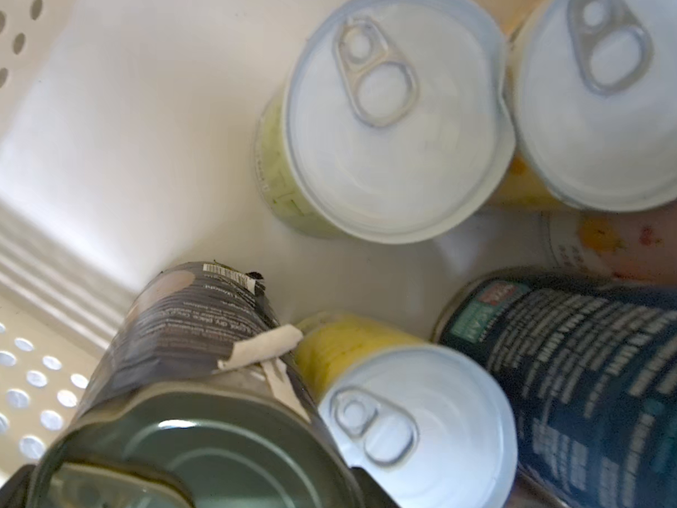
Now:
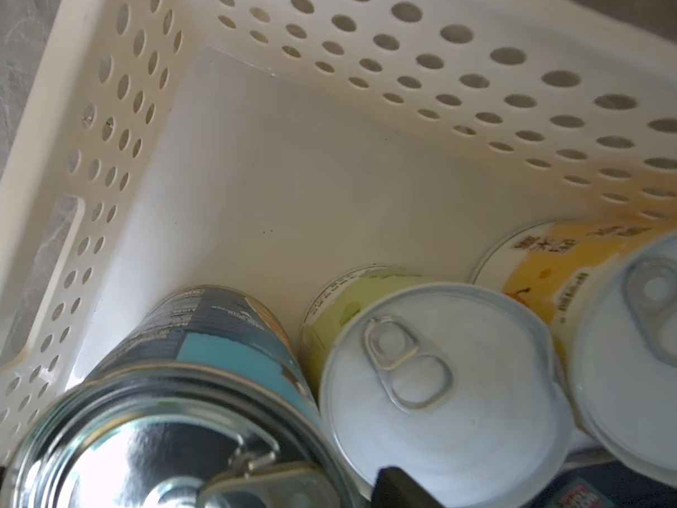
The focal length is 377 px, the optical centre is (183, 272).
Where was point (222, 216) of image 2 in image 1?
[165, 108]
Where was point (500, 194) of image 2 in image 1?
hidden
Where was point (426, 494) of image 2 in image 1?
on the gripper
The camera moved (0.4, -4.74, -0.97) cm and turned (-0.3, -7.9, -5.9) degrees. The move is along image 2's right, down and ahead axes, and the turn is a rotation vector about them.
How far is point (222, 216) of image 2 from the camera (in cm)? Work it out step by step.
In image 1: (165, 108)
Lens distortion: small, but non-square pixels can throw off triangulation
Estimated depth: about 18.9 cm
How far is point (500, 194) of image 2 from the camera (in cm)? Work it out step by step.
In image 1: hidden, so can't triangulate
Estimated depth: about 16.6 cm
